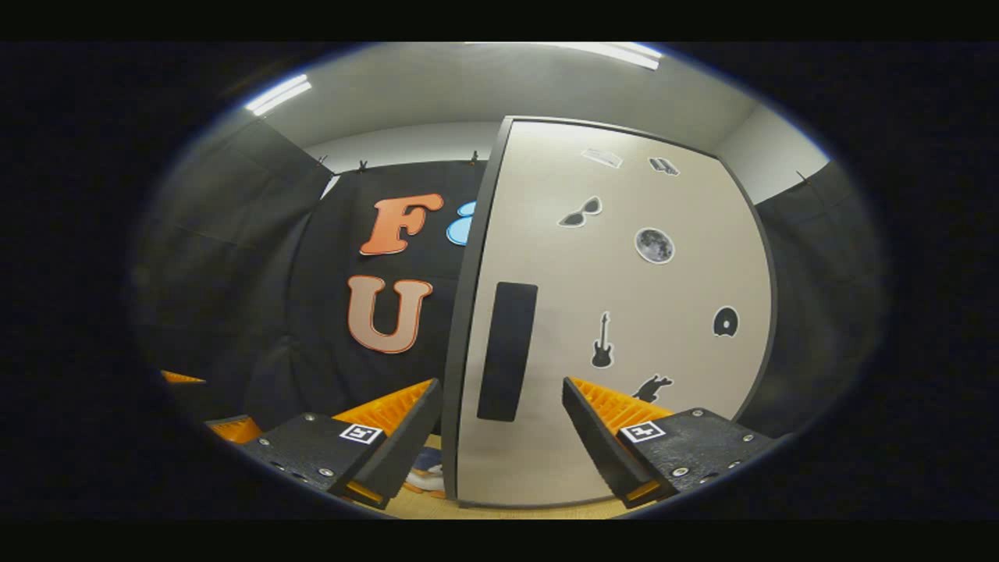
Query: Does the handle measure less than 0.065 metres from side to side? Answer in JSON.
Result: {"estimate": true}
Query: If you stretched a string from the handle at (507, 351) straight to the door at (624, 311), how long would it be? [meters] Answer in JSON.
Result: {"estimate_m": 0.113}
